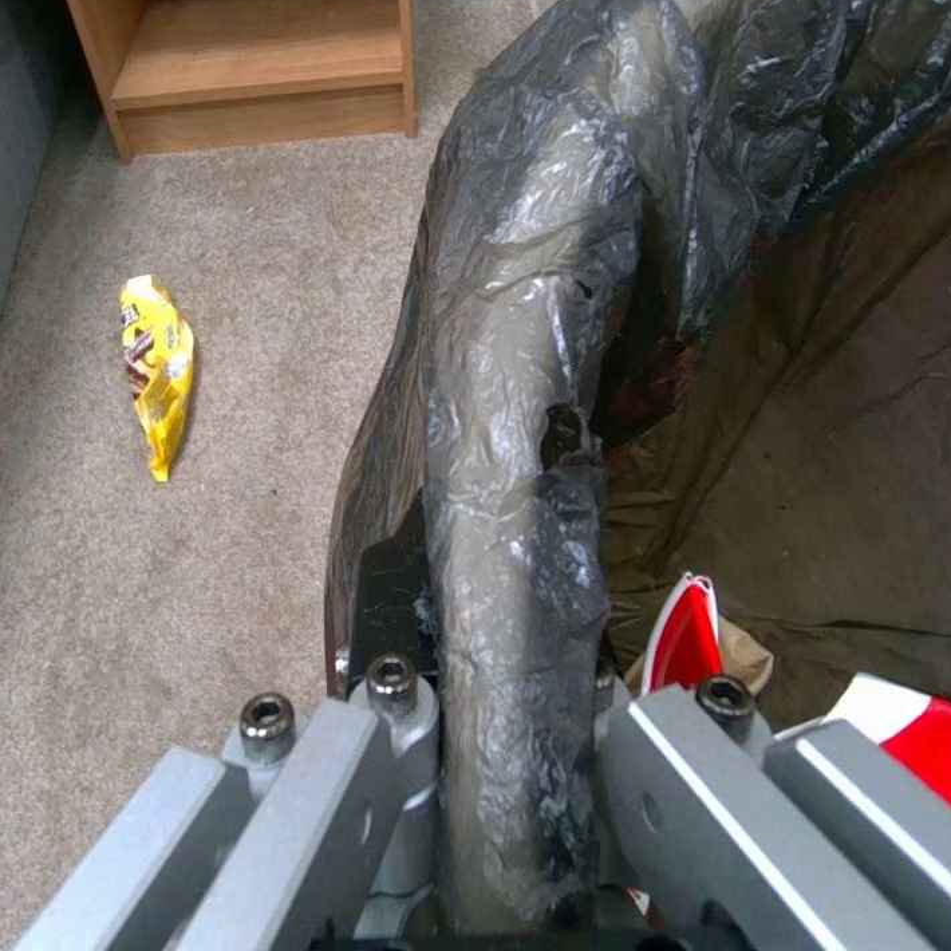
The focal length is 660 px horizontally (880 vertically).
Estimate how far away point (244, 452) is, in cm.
62.7
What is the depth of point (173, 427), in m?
0.62
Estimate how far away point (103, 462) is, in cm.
63.0
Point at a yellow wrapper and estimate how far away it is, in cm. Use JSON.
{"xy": [156, 375], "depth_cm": 63.6}
